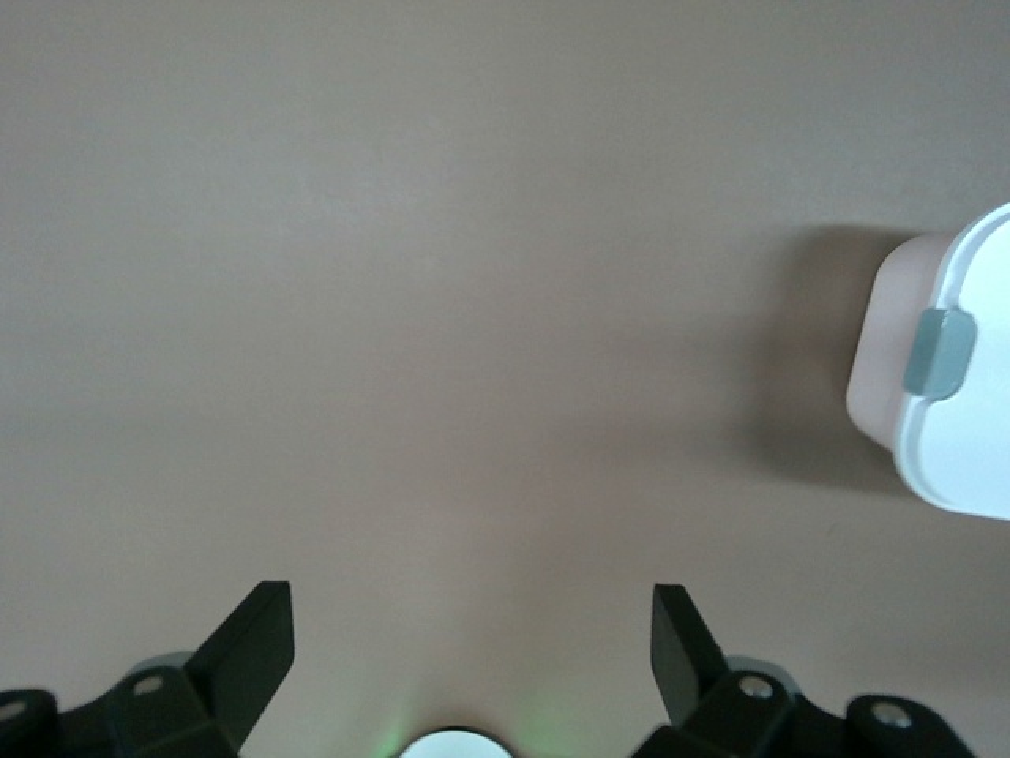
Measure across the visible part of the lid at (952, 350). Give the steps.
True span ≈ 20.0 cm
Edges: (952, 243), (952, 509)
Span in pixels = 509 - 243 = 266 px
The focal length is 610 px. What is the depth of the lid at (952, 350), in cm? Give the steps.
Distance from the camera = focal length * true span / span in pixels = 610 * 20.0 / 266 = 45.9 cm
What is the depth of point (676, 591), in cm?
14.1
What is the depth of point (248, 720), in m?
0.126
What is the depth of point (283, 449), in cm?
62.4
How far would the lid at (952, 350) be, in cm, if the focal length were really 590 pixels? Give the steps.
Distance from the camera = focal length * true span / span in pixels = 590 * 20.0 / 266 = 44.4 cm
